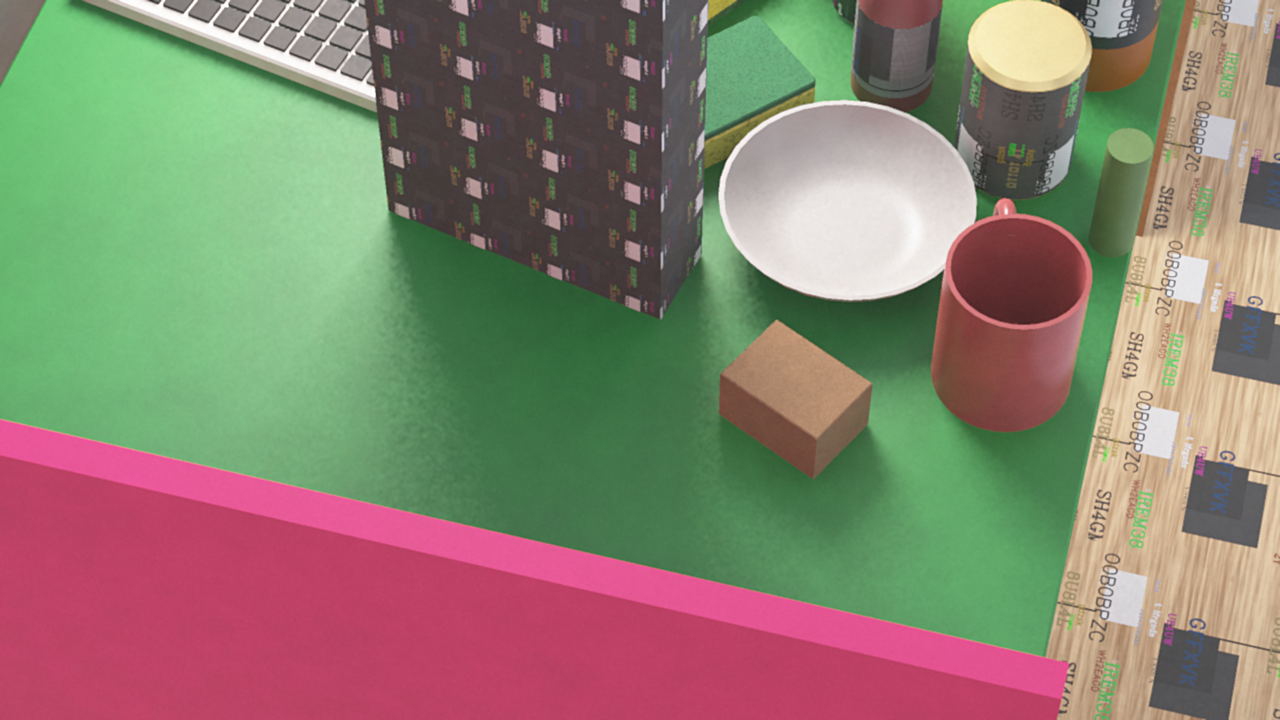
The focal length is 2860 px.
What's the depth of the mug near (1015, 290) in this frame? 1.70 m.
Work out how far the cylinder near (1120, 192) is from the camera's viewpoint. 1.71 m.
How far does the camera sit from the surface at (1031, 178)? 1.77 m.
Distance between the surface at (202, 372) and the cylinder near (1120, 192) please 0.56 m.
